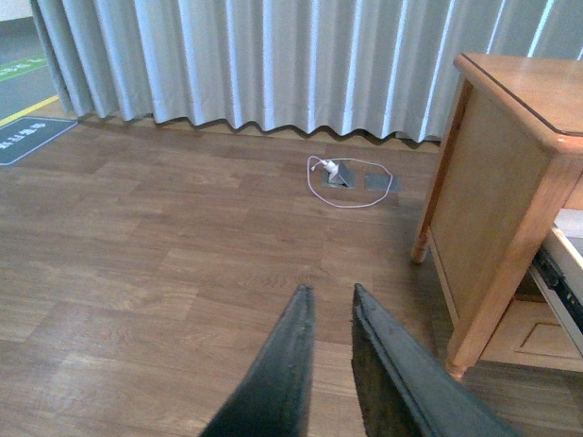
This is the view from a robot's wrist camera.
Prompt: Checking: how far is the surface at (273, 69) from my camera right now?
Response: 157.6 cm.

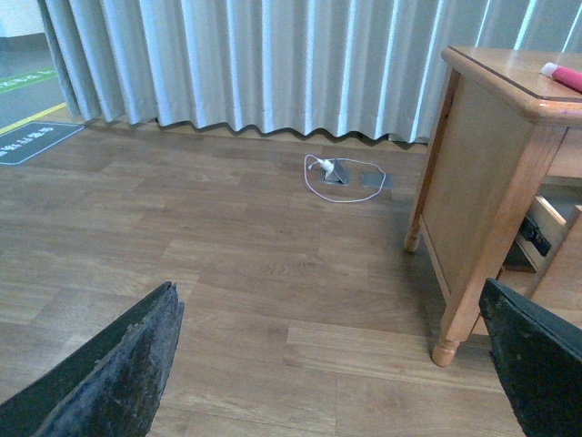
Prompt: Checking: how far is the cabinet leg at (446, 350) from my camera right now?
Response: 68.8 cm.

